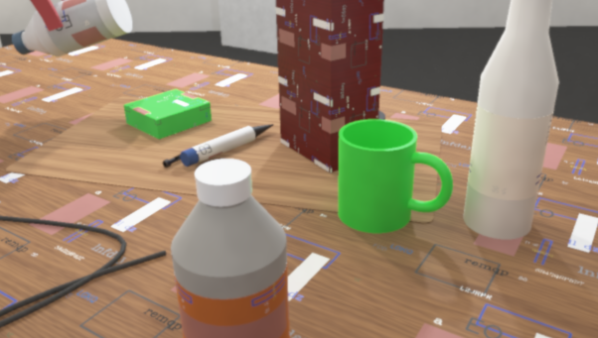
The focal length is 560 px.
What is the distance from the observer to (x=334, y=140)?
597 millimetres

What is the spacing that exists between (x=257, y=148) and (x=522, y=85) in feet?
1.08

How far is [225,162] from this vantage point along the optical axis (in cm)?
31.3

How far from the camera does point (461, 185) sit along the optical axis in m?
0.58

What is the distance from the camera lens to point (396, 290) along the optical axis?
44.0cm

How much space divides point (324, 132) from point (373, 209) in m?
0.13

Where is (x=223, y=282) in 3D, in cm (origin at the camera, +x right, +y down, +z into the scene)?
(-4.0, 6.0, 29.7)

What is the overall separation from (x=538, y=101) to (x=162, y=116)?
440 millimetres

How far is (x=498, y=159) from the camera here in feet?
1.53

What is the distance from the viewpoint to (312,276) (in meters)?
0.46

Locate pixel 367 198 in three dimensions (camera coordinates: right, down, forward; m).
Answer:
(0.060, 0.026, 0.494)

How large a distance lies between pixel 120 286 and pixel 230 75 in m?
0.54

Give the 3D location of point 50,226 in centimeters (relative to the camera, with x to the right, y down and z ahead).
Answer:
(-23.4, 5.4, 53.1)

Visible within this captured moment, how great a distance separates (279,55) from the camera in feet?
2.07

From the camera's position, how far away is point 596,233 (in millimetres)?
504

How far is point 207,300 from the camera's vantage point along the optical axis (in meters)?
0.30

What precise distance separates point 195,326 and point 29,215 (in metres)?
0.31
